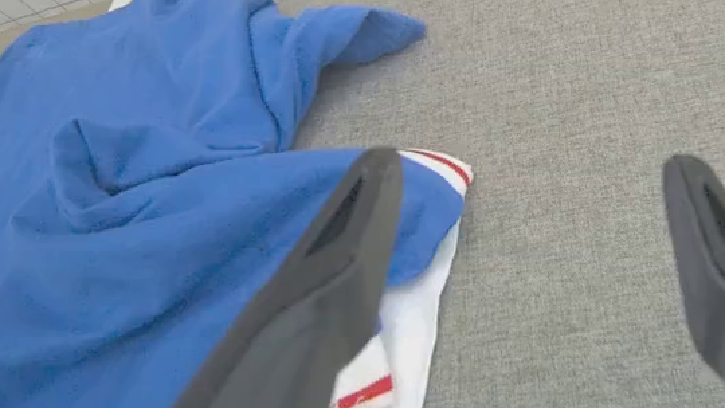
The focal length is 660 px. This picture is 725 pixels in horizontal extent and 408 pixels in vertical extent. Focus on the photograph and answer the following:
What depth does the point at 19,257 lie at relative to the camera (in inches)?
10.61

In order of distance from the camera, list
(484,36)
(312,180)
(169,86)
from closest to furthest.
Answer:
(312,180) < (484,36) < (169,86)

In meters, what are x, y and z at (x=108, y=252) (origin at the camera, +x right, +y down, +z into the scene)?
(-0.086, 0.016, 0.259)

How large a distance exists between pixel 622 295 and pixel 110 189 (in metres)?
0.201

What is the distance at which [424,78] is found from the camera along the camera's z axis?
11.30 inches

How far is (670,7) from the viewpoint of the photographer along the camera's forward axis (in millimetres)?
248

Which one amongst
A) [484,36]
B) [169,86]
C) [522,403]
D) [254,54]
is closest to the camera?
[522,403]

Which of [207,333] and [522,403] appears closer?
[522,403]

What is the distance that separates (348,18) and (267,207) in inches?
3.55

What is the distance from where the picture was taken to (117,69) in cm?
39.3

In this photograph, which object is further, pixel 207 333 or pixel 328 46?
pixel 328 46

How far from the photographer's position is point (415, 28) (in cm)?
29.9

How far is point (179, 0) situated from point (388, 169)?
315mm

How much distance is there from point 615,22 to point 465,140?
0.081m

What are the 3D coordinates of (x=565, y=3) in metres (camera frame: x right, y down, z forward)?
(0.089, -0.088, 0.274)

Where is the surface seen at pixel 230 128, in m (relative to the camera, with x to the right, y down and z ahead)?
(-0.055, -0.033, 0.302)

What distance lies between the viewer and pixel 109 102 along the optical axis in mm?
376

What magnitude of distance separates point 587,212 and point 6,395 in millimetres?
210

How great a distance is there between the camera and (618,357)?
19.5cm

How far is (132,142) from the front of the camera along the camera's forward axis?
294 mm

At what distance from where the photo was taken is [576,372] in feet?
0.655

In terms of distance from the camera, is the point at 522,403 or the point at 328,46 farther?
the point at 328,46

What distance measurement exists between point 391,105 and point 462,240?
0.077 m
